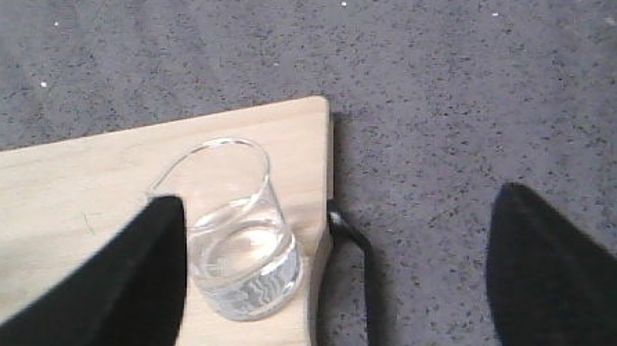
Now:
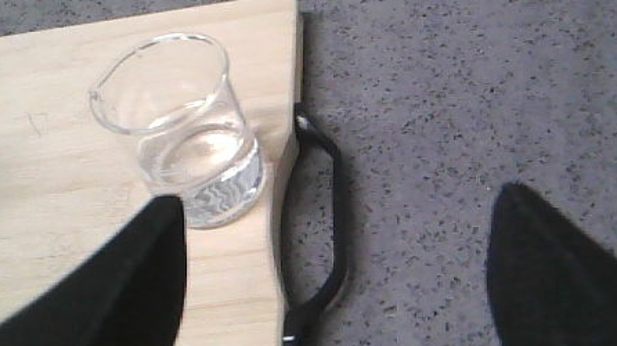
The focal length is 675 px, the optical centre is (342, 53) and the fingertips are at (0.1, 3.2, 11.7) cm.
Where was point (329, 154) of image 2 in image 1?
[361, 248]
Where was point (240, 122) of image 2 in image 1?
[279, 219]
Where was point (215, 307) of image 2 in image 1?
out of view
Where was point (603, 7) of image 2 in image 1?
[614, 104]
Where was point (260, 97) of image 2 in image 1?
[296, 194]
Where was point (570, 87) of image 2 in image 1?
[585, 182]
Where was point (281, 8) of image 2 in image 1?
[313, 110]
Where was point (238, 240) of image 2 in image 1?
[279, 331]
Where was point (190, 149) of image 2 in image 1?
[234, 245]
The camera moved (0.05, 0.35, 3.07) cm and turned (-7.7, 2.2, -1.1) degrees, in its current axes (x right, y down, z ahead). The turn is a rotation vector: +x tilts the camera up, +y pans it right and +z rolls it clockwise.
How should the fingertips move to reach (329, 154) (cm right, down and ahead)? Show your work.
Same point in image 1: (361, 248)
Lens distortion: small
Corrected for the turn = (361, 248) rotated by (7.7, -2.2, 1.1) degrees = (332, 153)
Parallax in x = 332 - 329 = 3 px, too small to triangulate
Estimated depth ≈ 28.6 cm
Right of the camera = (x - centre x) · depth / focal length = (329 - 342) · 28.6 / 675 = -0.6 cm
Down from the camera = (y - centre y) · depth / focal length = (154 - 53) · 28.6 / 675 = 4.3 cm
From the fingertips = (right, down, depth) - fingertips = (-0.6, 4.3, 28.6) - (0.1, 3.2, 11.7) = (-0.7, 1.1, 16.9) cm
Would closing now pinch that exact spot? no
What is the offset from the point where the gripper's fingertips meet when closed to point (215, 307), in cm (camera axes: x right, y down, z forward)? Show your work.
Same point in image 1: out of view, so can't triangulate
Estimated depth ≈ 23.3 cm
Right of the camera = (x - centre x) · depth / focal length = (215 - 342) · 23.3 / 675 = -4.4 cm
Down from the camera = (y - centre y) · depth / focal length = (307 - 53) · 23.3 / 675 = 8.8 cm
From the fingertips = (right, down, depth) - fingertips = (-4.4, 8.8, 23.3) - (0.1, 3.2, 11.7) = (-4.5, 5.6, 11.6) cm
Would closing now pinch that exact spot? no
